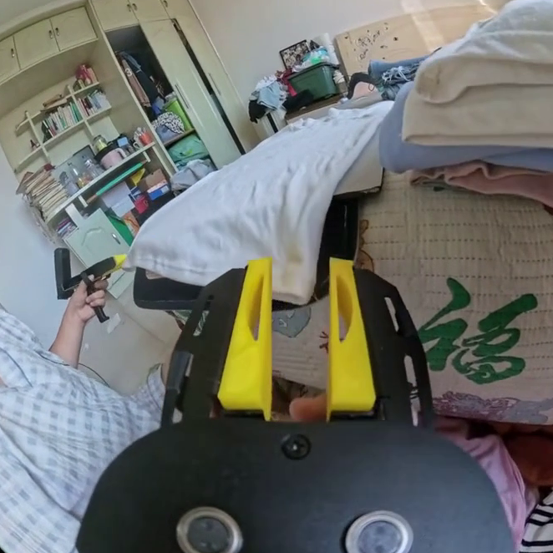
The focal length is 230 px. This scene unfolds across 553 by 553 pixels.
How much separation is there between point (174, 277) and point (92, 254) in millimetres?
2365

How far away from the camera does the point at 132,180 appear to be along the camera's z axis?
2486mm

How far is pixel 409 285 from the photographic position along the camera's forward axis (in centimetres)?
20.6

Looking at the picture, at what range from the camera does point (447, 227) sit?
0.592ft

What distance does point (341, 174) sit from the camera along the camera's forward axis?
25.2cm

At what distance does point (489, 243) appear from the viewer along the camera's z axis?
15.4cm

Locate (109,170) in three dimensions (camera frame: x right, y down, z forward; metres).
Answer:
(-1.766, -1.060, 1.948)

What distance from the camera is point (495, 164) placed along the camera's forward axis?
0.13m

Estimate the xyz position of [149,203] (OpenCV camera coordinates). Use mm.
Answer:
(-1559, -867, 2565)

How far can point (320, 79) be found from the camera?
1.93 meters

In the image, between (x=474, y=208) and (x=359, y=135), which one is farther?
(x=359, y=135)

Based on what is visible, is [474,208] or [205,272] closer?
[474,208]

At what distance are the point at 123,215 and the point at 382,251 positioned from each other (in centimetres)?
299.2

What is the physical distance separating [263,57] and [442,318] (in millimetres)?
3574

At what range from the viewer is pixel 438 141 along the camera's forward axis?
0.12 m

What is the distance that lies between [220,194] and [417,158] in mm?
362

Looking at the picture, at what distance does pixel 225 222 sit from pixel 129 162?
107.02 inches

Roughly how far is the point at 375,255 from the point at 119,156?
2.88 meters

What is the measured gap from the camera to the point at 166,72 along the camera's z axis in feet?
6.70

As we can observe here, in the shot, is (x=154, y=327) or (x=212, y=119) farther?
(x=212, y=119)

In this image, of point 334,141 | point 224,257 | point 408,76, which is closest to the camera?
point 224,257

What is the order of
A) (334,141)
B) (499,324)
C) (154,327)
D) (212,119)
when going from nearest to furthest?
(499,324)
(334,141)
(154,327)
(212,119)

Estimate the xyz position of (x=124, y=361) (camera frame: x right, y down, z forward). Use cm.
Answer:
(-103.9, 57.8, 136.2)
